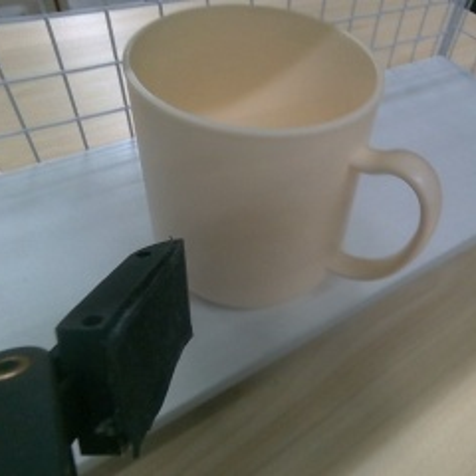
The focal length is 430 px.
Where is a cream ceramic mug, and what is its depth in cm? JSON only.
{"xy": [254, 82], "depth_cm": 17.4}
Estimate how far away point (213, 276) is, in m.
0.161
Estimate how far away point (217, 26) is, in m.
0.157
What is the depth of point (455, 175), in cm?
25.7
